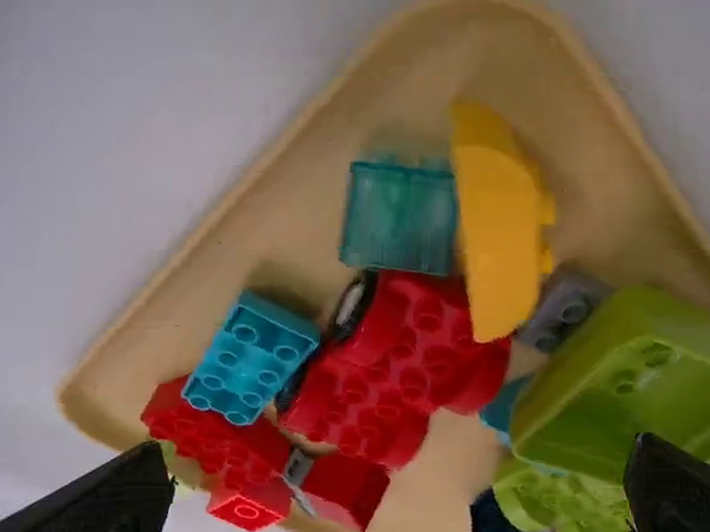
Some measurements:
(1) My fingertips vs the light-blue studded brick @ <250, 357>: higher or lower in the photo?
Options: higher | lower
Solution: lower
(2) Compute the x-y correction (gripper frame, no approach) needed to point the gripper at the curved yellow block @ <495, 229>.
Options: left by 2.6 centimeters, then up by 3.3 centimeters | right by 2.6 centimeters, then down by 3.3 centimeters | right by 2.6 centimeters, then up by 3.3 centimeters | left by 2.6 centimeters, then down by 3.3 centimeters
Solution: right by 2.6 centimeters, then up by 3.3 centimeters
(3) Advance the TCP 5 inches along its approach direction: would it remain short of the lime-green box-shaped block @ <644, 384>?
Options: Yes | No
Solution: No
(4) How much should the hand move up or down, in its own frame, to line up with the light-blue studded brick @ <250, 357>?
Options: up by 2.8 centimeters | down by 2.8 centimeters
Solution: down by 2.8 centimeters
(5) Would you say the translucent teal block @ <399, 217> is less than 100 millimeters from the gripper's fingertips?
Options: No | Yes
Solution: Yes
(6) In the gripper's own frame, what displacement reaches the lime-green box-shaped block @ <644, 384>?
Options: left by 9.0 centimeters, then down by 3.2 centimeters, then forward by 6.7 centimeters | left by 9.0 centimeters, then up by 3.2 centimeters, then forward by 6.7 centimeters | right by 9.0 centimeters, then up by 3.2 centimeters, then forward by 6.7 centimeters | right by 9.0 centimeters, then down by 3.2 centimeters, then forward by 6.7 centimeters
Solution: right by 9.0 centimeters, then down by 3.2 centimeters, then forward by 6.7 centimeters
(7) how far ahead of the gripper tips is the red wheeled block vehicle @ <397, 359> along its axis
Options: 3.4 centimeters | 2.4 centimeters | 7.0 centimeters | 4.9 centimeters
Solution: 7.0 centimeters
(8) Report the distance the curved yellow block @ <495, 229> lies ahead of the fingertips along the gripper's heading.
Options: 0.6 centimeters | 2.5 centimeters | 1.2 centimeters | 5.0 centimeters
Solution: 5.0 centimeters
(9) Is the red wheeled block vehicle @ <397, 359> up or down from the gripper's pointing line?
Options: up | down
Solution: down
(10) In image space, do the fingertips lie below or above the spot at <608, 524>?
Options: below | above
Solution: above
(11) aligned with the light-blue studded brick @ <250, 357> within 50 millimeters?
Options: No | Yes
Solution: No
